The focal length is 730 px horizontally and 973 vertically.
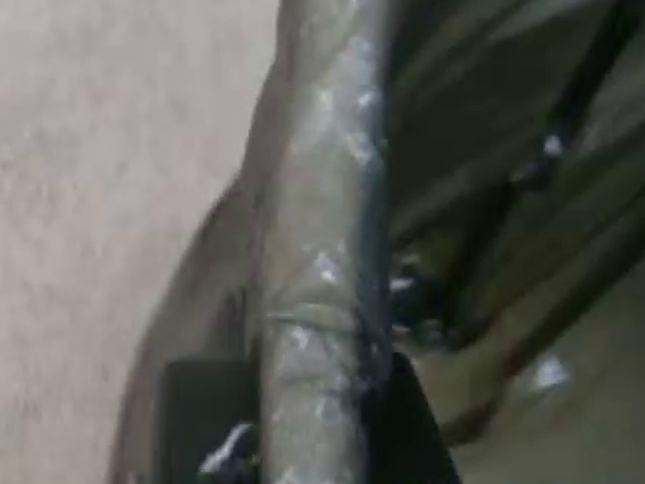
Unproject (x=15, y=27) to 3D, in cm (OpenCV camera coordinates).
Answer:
(-17.8, -9.5, 41.3)

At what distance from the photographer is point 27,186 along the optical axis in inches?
14.73

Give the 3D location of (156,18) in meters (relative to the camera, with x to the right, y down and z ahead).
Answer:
(-0.101, -0.101, 0.445)

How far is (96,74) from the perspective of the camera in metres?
0.416

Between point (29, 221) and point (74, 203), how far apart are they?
0.082ft

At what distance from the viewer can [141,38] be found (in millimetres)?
436

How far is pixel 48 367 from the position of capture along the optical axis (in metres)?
0.340

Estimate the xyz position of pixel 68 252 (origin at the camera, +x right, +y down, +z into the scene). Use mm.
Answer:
(-132, 3, 367)

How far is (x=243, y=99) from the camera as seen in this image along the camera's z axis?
0.444 m

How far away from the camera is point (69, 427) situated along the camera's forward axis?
33.0 cm

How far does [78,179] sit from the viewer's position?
38.5cm

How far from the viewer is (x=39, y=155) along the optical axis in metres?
0.383

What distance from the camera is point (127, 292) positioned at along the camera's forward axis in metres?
0.371
